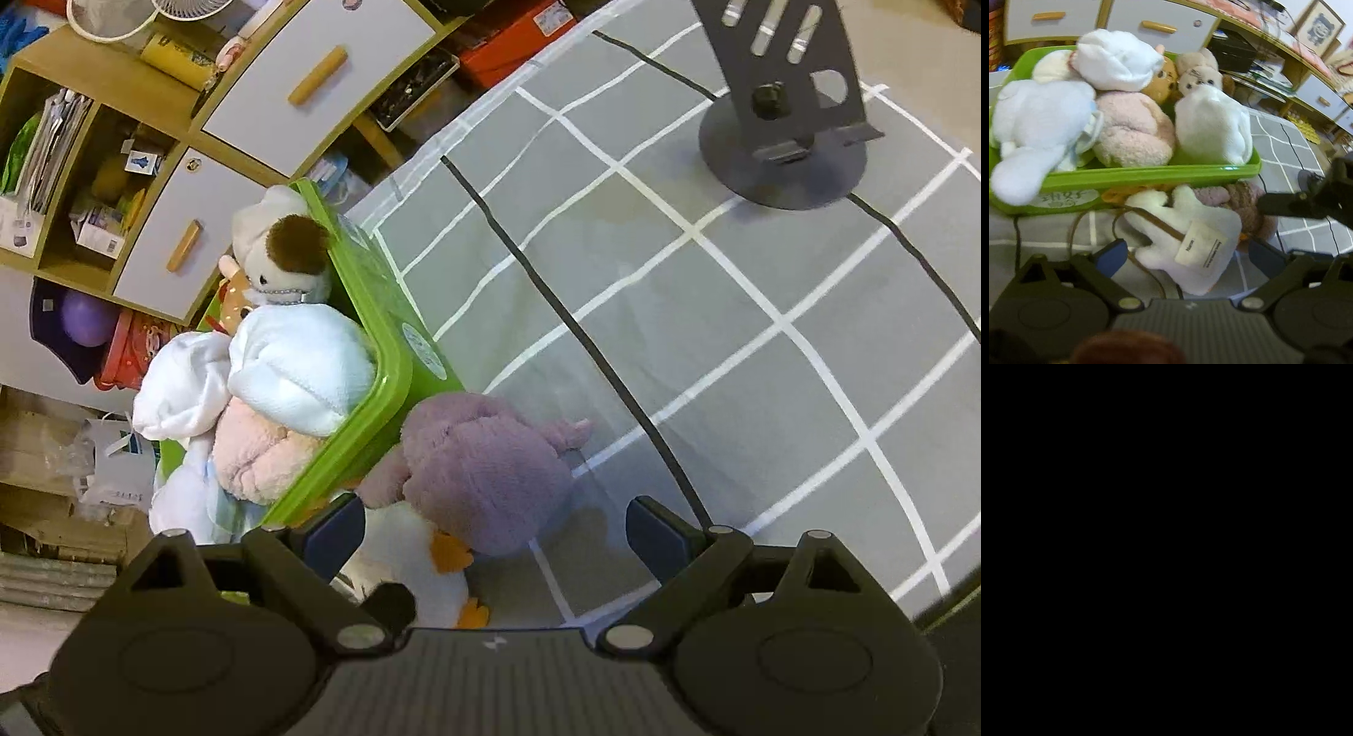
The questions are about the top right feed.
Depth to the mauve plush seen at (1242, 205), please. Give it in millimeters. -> About 175 mm.
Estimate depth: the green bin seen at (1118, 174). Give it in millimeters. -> About 130 mm.
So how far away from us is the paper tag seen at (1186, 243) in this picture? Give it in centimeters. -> About 14.8 cm.
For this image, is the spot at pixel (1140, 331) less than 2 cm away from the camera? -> Nope.
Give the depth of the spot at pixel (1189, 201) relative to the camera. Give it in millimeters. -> About 164 mm.
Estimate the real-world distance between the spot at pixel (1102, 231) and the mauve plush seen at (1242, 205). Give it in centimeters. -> About 12.3 cm.
